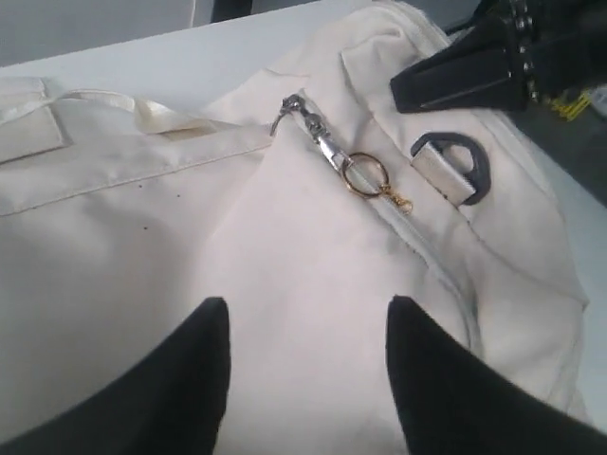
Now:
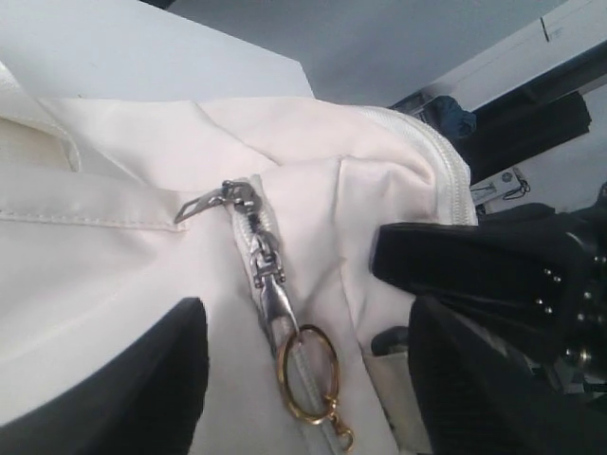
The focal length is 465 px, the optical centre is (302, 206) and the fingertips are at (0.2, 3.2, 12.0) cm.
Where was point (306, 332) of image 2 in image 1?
[356, 156]
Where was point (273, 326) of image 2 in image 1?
[333, 159]
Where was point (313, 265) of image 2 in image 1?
[349, 121]
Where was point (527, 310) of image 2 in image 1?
[500, 82]
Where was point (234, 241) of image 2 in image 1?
[299, 127]
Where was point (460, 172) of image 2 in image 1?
[417, 17]
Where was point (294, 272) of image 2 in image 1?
[338, 129]
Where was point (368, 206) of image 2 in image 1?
[374, 71]
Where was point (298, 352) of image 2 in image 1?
[353, 166]
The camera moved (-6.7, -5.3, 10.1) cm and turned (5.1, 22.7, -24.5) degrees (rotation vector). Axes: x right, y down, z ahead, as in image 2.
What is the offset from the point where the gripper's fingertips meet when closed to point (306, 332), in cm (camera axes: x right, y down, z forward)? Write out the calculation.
Same point in image 1: (356, 156)
Lens distortion: small
Corrected for the turn = (356, 156) rotated by (-5.1, -22.7, 24.5) degrees = (182, 184)
Shift in y = 184 - 332 = -148 px
Pixels from centre = 184 - 206 = -22 px
Depth = (focal length * move down - pixels from centre * move ahead) / shift = (465 * (-5.3) - (-22) * 10.1) / (-148) = (-2464.5 - (-222.2)) / (-148) = -2242.3 / (-148) = 15.2 cm
Right of the camera = (x - centre x) * depth / focal length = (306 - 302) * 15.2 / 465 = 0.1 cm
Down from the camera = (y - centre y) * depth / focal length = (332 - 206) * 15.2 / 465 = 4.1 cm
Offset = (right, down, depth) - fingertips = (0.1, 4.1, 15.2) - (0.2, 3.2, 12.0) = (-0.1, 0.9, 3.2) cm
Between the fingers? no
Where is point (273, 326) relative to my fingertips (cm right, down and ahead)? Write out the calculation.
Same point in image 1: (333, 159)
Lens distortion: small
Corrected for the turn = (333, 159) rotated by (-5.1, -22.7, 24.5) degrees = (158, 176)
Shift in y = 176 - 326 = -150 px
Pixels from centre = 176 - 206 = -30 px
Depth = (focal length * move down - pixels from centre * move ahead) / shift = (465 * (-5.3) - (-30) * 10.1) / (-150) = (-2464.5 - (-303)) / (-150) = -2161.5 / (-150) = 14.4 cm
Right of the camera = (x - centre x) * depth / focal length = (273 - 302) * 14.4 / 465 = -0.9 cm
Down from the camera = (y - centre y) * depth / focal length = (326 - 206) * 14.4 / 465 = 3.7 cm
Offset = (right, down, depth) - fingertips = (-0.9, 3.7, 14.4) - (0.2, 3.2, 12.0) = (-1.1, 0.5, 2.4) cm
Between the fingers? no
